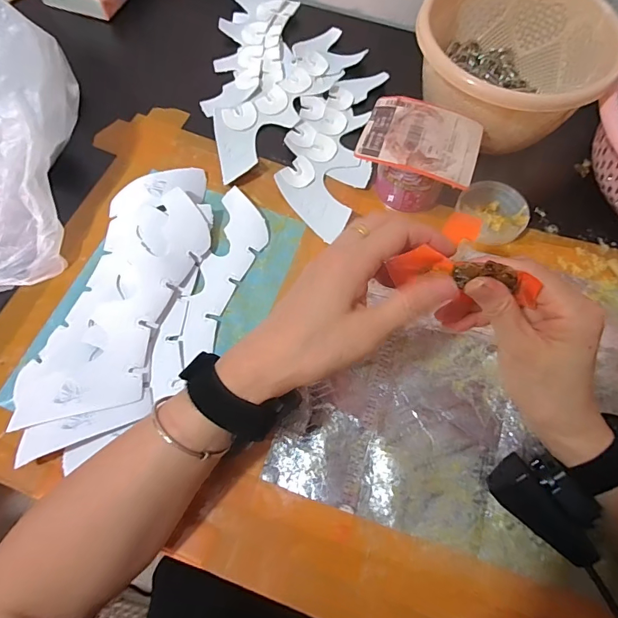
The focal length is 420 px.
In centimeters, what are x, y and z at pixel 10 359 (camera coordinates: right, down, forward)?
(-24.2, 4.0, 35.0)

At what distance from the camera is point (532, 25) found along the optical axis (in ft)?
1.345

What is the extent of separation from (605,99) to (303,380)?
35.5 cm

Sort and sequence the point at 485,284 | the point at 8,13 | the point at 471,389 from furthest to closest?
the point at 8,13, the point at 471,389, the point at 485,284

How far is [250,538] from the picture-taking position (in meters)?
0.303

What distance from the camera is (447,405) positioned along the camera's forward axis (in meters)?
0.335

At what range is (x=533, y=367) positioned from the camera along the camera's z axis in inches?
10.19

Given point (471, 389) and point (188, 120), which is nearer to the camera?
point (471, 389)

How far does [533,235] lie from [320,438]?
0.276m

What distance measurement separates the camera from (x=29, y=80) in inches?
13.27

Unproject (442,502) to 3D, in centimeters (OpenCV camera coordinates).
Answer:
(9.9, 14.2, 30.9)

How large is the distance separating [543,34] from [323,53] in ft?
0.754

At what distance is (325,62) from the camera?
0.463 meters

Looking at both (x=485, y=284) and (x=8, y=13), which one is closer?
(x=485, y=284)

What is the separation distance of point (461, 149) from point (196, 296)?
25.7cm

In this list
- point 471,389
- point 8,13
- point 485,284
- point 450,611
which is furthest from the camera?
point 8,13

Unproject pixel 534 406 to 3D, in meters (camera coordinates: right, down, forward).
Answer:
(0.145, 0.062, 0.265)

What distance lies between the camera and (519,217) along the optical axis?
1.271 feet

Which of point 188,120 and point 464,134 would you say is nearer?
point 464,134

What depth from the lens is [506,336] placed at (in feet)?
0.869

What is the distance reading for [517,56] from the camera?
436mm

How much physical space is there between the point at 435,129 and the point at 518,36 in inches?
7.55

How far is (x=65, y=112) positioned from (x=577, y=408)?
0.510 meters
